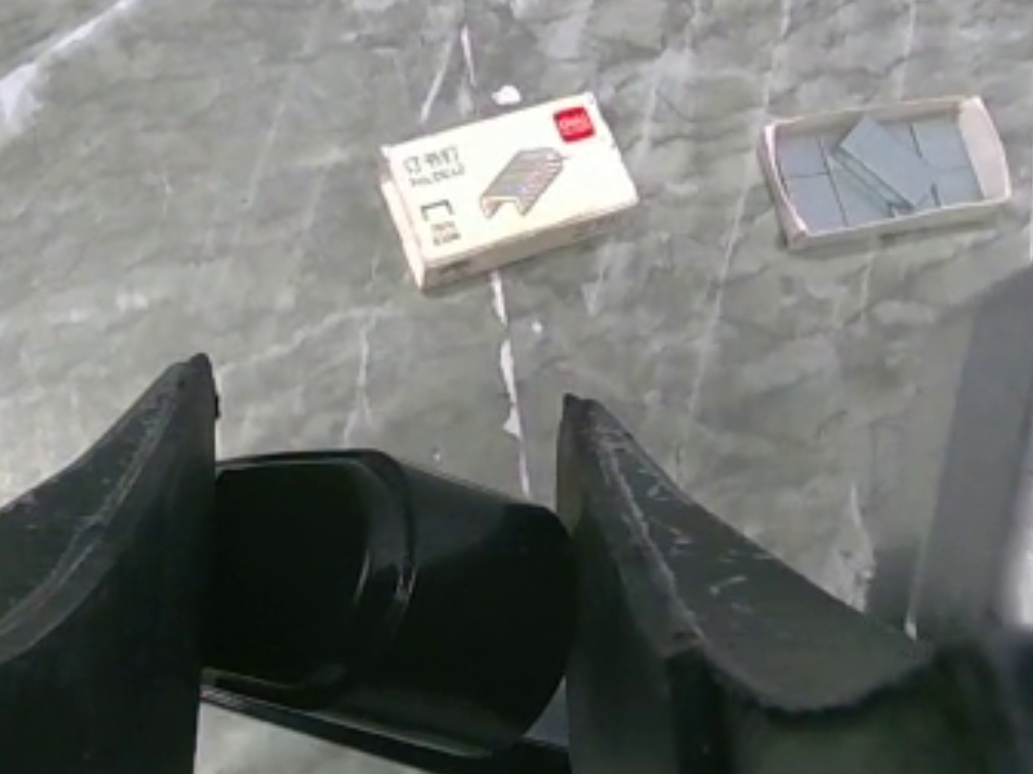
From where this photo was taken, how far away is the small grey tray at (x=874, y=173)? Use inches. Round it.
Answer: 12
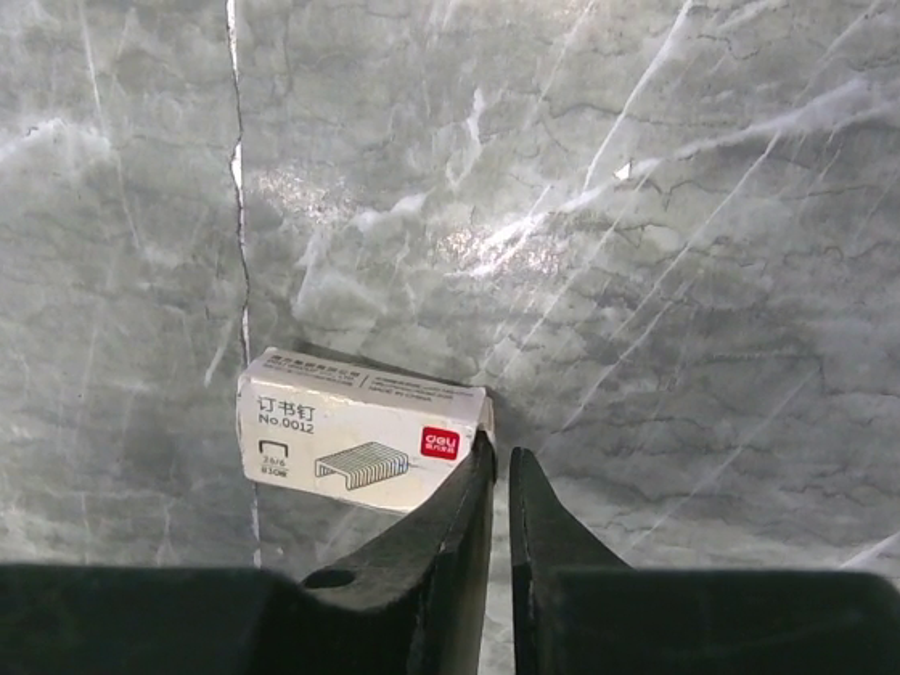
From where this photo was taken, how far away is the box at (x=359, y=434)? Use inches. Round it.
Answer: 6
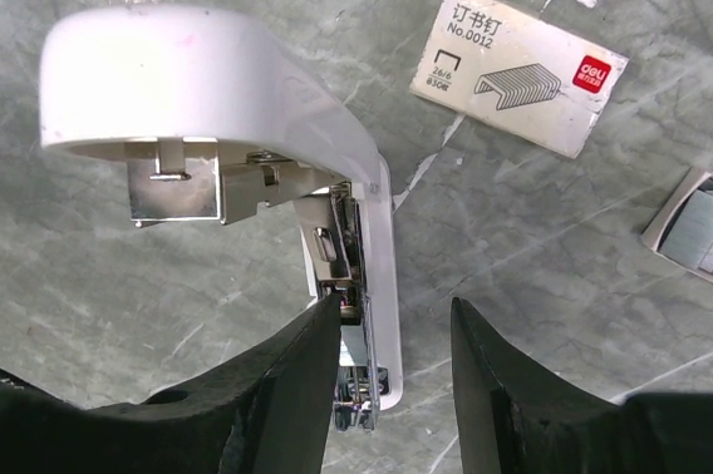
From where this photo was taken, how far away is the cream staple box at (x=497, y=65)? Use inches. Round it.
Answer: 5
